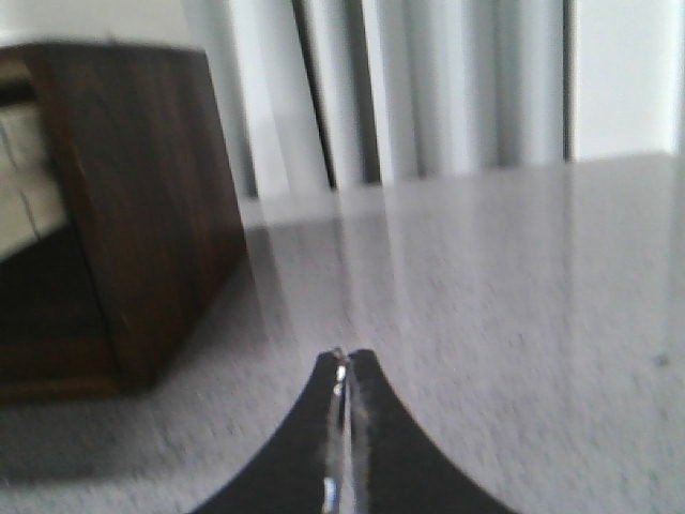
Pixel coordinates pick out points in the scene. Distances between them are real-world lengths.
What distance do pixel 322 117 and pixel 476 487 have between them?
0.702 meters

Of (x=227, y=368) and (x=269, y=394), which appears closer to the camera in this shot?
(x=269, y=394)

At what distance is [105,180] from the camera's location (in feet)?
0.949

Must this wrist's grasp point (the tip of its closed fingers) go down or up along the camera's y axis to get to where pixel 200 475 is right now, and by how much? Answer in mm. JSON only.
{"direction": "down", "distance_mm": 77}

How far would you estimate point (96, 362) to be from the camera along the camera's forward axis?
0.307m

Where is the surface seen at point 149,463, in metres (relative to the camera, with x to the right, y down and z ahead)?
(-0.098, 0.108, 0.262)

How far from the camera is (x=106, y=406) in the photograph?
0.312 meters

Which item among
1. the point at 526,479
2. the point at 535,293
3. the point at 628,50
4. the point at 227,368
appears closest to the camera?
the point at 526,479

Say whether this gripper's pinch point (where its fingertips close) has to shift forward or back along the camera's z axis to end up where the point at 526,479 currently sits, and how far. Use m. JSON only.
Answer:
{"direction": "forward", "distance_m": 0.103}

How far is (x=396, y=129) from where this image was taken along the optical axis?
2.365 ft

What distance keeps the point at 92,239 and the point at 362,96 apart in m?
0.510

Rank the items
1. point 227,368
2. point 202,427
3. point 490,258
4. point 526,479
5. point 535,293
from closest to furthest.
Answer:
point 526,479
point 202,427
point 227,368
point 535,293
point 490,258

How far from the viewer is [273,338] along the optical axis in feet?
1.196

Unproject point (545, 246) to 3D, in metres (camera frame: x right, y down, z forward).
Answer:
(0.173, 0.001, 0.458)

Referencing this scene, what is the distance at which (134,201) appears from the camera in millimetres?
317

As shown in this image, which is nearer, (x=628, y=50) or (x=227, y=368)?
(x=227, y=368)

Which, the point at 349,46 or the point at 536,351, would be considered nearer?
the point at 536,351

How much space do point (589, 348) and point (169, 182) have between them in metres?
0.290

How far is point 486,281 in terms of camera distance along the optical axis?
1.341 ft

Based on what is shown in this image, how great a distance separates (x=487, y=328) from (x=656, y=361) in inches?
3.71

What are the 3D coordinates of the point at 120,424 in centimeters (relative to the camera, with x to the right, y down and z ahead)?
(-12.6, 9.9, 29.3)

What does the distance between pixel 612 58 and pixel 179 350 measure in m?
0.620

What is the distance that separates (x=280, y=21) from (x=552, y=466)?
622 millimetres

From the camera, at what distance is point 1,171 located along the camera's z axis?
238mm

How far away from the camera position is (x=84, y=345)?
0.302 m

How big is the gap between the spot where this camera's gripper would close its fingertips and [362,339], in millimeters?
233

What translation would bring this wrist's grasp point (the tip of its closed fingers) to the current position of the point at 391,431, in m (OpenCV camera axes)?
(0.006, -0.004, -0.037)
